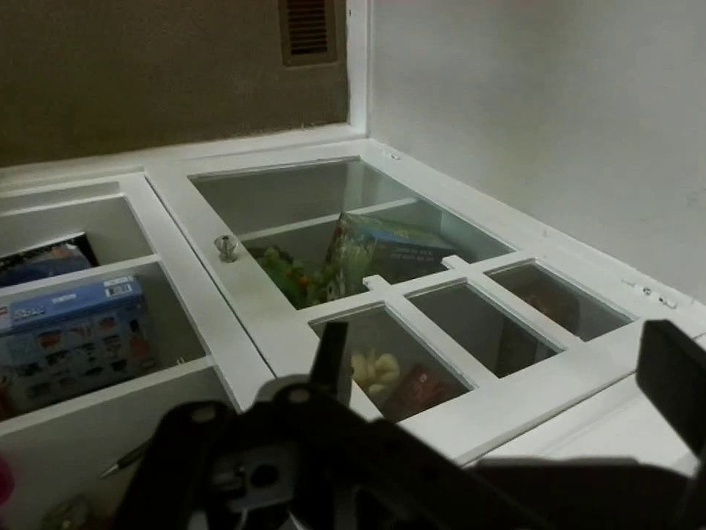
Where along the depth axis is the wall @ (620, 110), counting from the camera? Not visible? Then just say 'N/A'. ~736 millimetres
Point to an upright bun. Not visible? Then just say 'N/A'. N/A
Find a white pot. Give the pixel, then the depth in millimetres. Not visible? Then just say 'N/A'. N/A
